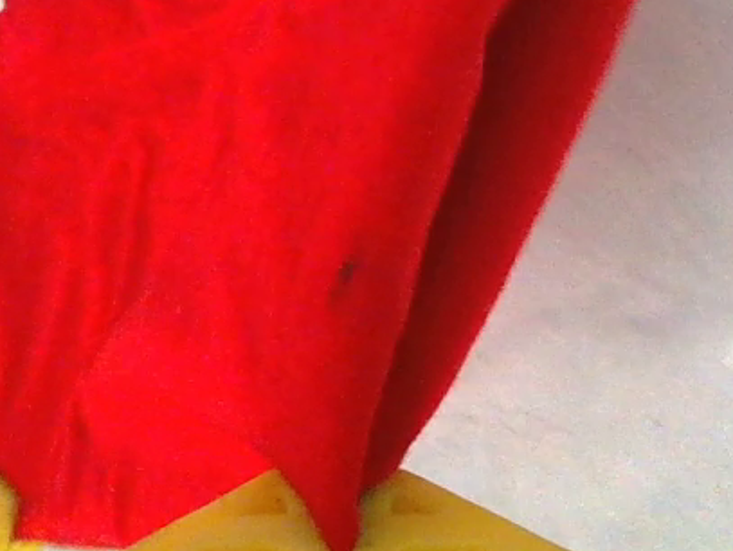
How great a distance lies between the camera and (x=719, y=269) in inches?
7.98

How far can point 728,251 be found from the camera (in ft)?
0.652

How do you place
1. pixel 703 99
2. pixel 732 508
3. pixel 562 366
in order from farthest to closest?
pixel 562 366 → pixel 732 508 → pixel 703 99

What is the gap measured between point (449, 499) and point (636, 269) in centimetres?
16.1

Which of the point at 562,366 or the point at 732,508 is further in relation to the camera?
the point at 562,366

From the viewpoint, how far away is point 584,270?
0.775ft

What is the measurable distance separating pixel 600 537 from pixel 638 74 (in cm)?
18.1

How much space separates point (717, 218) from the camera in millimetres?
197

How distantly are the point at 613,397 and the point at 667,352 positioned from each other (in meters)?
0.031

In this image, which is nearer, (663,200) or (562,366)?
(663,200)

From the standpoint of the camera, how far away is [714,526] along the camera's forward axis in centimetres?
24.2

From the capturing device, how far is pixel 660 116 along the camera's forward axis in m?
0.196

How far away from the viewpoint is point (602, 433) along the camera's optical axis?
260mm

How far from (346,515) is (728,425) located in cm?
18.5

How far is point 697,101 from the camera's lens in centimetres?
18.7

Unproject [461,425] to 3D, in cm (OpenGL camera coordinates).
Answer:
(4.2, -6.6, -31.8)

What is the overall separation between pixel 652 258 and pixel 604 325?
32 millimetres

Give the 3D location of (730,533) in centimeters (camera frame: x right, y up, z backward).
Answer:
(11.8, -8.4, -23.9)

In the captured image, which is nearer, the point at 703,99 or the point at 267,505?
the point at 267,505

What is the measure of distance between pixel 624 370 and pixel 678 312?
1.26 inches

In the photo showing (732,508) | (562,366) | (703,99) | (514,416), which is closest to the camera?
(703,99)

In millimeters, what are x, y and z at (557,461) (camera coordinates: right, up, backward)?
(74, -72, -283)

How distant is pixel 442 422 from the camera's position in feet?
1.074
